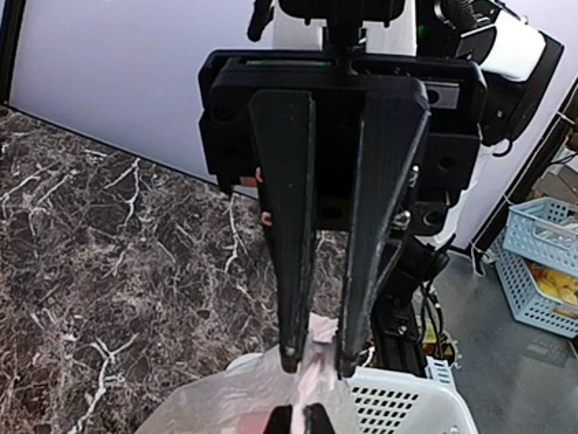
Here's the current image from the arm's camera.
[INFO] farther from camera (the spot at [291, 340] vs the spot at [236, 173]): the spot at [236, 173]
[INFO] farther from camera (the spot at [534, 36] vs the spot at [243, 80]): the spot at [534, 36]
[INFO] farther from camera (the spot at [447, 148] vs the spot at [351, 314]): the spot at [447, 148]
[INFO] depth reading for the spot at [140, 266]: 57.9 centimetres
